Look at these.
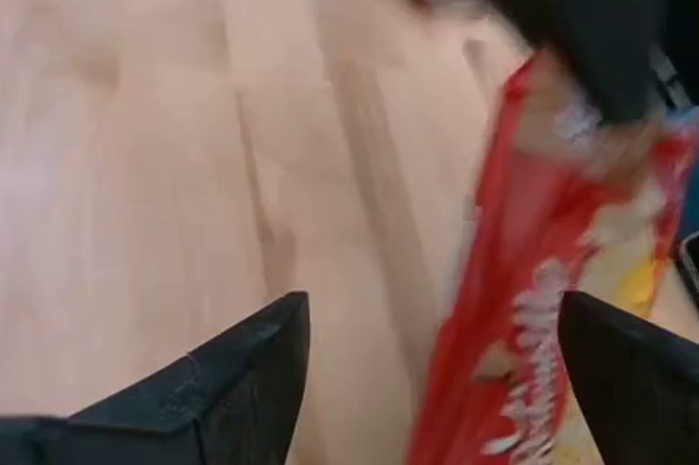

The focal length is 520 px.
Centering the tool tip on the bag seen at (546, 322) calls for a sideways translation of 28 millimetres to the right.
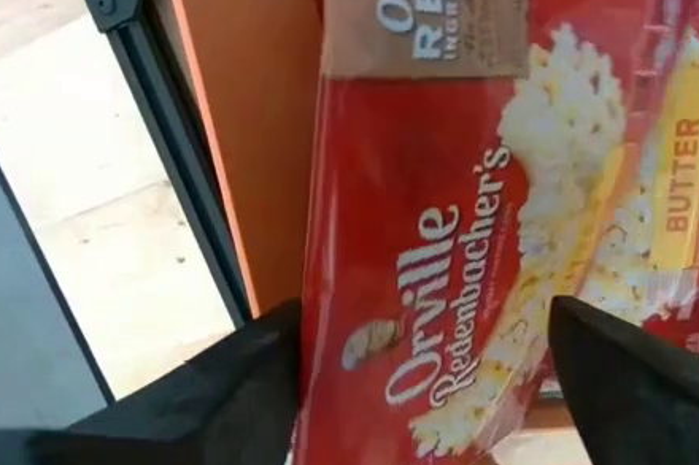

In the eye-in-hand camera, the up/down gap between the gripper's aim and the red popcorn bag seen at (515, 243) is 10 millimetres up.
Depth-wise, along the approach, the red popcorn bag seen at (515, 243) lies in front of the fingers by 20 millimetres.
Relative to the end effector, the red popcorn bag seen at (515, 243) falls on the right.
